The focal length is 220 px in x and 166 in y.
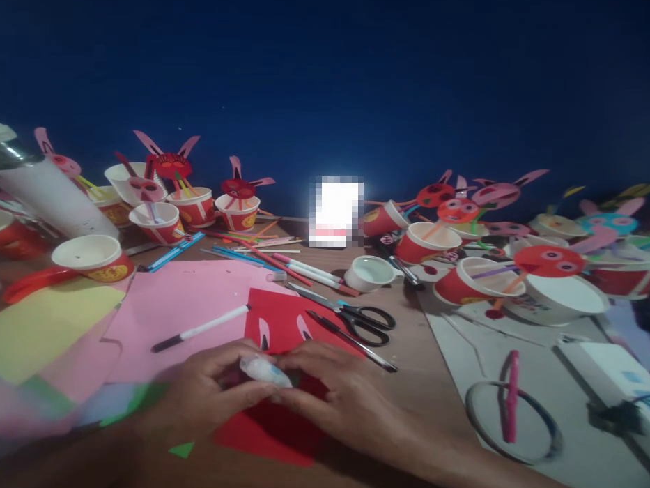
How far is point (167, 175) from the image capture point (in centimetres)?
31.5

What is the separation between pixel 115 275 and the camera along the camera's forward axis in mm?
261

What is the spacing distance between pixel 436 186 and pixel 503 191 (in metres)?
0.083

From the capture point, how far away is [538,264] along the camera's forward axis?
0.317m

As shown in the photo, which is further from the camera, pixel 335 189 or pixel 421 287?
pixel 335 189

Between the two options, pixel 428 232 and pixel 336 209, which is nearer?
pixel 428 232

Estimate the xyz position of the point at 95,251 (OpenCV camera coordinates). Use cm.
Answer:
(-33.5, 1.4, 25.7)

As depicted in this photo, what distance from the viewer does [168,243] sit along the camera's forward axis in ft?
1.124

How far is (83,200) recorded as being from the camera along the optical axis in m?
0.253

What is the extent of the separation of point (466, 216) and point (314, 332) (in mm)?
335

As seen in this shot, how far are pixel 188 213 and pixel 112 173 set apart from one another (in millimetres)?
135

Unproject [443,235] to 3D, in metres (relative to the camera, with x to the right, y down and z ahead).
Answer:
(0.193, -0.020, 0.419)

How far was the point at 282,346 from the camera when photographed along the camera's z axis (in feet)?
0.922

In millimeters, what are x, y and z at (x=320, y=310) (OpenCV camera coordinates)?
(-9, 130, 331)

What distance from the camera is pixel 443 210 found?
1.353 ft

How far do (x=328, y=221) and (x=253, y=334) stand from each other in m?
0.300

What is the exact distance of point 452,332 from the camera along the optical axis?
1.190 ft

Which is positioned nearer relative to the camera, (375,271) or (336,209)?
(375,271)

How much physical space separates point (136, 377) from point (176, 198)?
1.148 feet

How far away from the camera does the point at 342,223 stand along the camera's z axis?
0.461 meters

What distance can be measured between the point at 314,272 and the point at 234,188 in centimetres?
22.4
